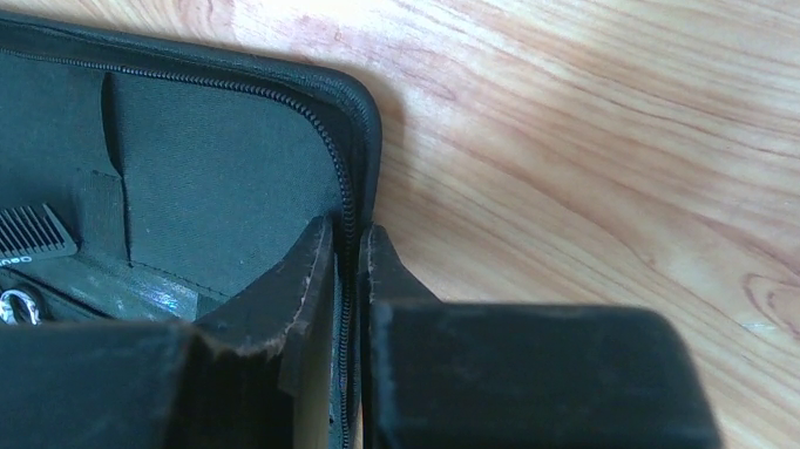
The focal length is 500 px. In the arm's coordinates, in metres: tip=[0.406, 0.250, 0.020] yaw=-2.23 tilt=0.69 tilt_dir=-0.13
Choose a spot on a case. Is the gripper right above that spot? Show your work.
Case: at (231, 175)
Spot straight below the gripper: (358, 224)
Gap right in the image: about -0.043 m
Gap up in the image: about 0.013 m
Image right, in the arm's axes = (cos(yaw), sin(yaw)) = (cos(-2.23), sin(-2.23)) = (-0.612, -0.790)
Image up, in the arm's axes = (-sin(yaw), cos(yaw)) = (0.790, -0.612)
Move = gap right * image right + gap up * image up = -0.043 * (-0.612, -0.790) + 0.013 * (0.790, -0.612) = (0.037, 0.026) m
Goal = tip + move = (0.406, 0.250) + (0.037, 0.026) = (0.443, 0.276) m
Length of the move = sqrt(0.037^2 + 0.026^2) = 0.045 m
Lined up (within 0.02 m)? 0.045 >= 0.02, so no
